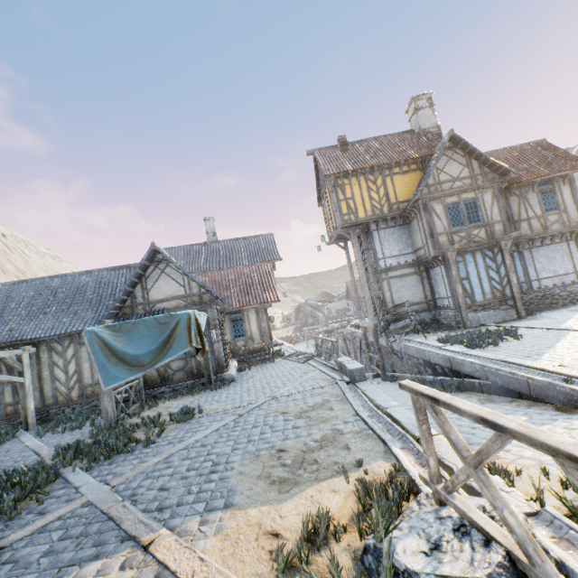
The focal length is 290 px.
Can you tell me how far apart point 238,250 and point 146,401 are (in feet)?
50.6

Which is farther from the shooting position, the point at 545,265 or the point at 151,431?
the point at 545,265

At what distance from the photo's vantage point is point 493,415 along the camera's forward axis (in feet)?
6.84

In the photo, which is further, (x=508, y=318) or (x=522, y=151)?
(x=522, y=151)

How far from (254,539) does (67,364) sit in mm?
12569

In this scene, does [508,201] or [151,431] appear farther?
[508,201]

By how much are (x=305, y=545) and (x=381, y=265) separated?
15882 millimetres

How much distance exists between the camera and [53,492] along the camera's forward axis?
5.29 metres

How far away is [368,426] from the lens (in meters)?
5.48

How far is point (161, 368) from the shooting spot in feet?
40.2

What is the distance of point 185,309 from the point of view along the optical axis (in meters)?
12.9

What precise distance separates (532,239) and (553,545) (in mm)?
18584

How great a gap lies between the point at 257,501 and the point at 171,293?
10.6m

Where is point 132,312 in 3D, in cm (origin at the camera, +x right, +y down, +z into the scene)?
(-682, 104, 1257)

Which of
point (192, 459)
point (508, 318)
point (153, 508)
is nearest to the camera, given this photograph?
point (153, 508)

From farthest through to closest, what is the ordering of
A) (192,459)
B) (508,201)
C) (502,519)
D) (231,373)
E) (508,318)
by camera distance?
1. (508,201)
2. (508,318)
3. (231,373)
4. (192,459)
5. (502,519)

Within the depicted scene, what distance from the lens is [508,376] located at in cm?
686

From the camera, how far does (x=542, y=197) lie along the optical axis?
15.8m

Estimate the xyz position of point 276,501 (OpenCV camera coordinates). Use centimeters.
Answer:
(-16, 279, 379)

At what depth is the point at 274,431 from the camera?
6.16 metres

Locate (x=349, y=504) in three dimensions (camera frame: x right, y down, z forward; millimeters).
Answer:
(732, 2587, 3471)

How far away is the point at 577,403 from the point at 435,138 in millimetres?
18336

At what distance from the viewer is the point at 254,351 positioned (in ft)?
58.6
